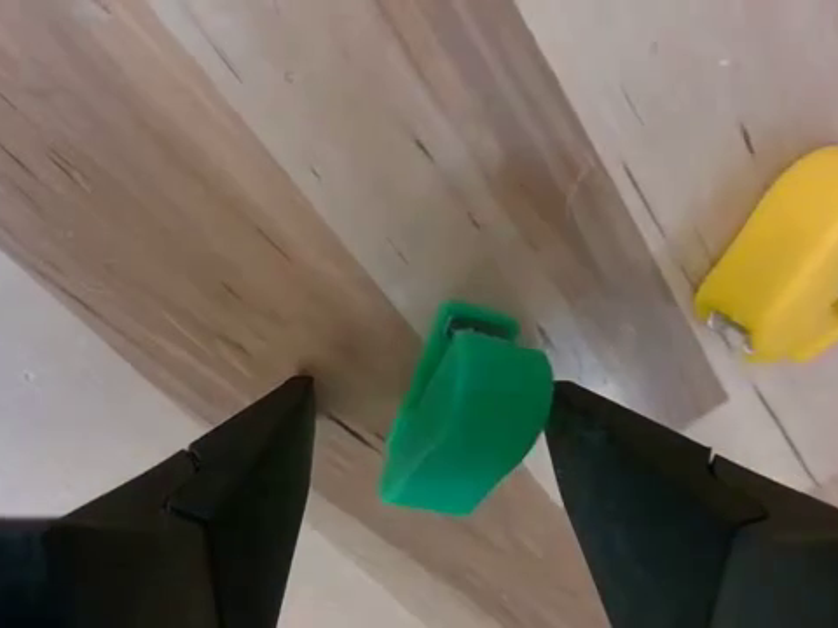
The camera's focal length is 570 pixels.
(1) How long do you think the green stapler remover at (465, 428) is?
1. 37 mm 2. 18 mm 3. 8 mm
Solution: 1
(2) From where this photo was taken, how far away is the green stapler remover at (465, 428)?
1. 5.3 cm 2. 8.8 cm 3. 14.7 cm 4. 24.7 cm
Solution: 2
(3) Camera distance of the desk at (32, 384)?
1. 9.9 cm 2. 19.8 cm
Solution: 1
